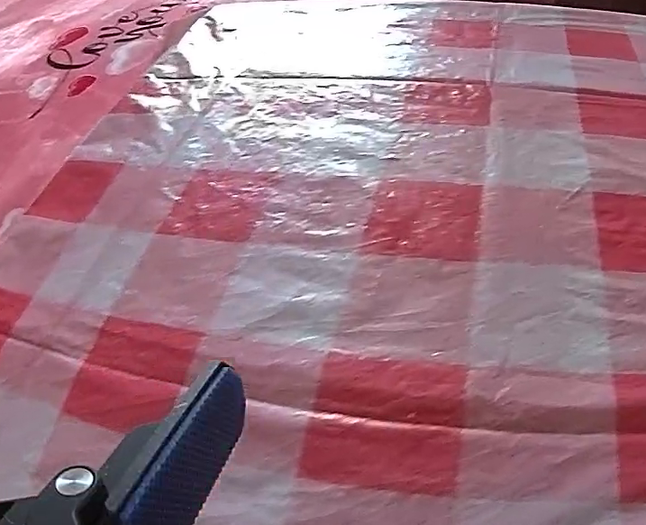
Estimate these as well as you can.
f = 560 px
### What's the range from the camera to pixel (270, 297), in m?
0.250

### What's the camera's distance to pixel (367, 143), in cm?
31.9

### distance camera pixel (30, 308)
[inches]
10.6

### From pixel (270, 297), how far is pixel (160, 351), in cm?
5.6

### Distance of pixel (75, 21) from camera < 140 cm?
Yes

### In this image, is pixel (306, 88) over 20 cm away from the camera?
Yes

